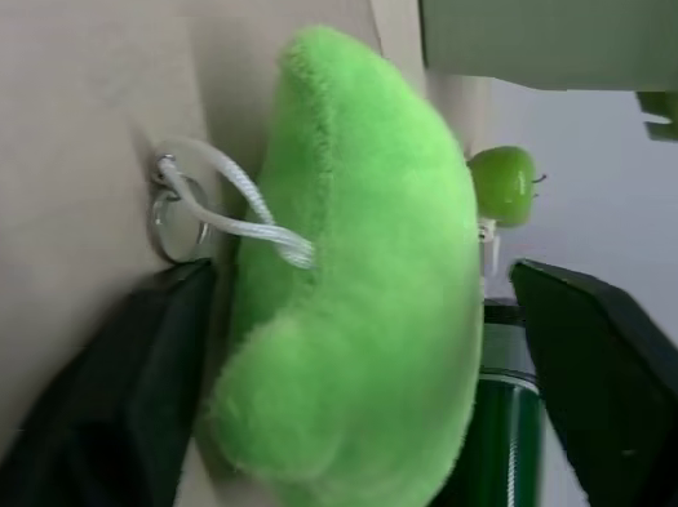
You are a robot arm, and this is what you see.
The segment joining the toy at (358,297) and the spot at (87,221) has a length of 0.05 m.
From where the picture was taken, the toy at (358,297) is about 0.08 m away.
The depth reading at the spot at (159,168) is 0.09 m.
